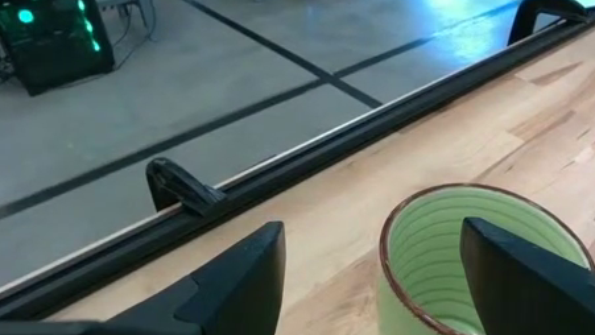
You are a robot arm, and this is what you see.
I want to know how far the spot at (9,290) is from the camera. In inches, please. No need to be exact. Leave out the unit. 11
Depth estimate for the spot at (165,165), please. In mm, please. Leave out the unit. 347
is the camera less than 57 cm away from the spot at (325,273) yes
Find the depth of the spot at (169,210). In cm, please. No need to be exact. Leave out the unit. 33
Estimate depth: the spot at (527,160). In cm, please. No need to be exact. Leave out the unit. 38
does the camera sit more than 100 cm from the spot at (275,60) yes
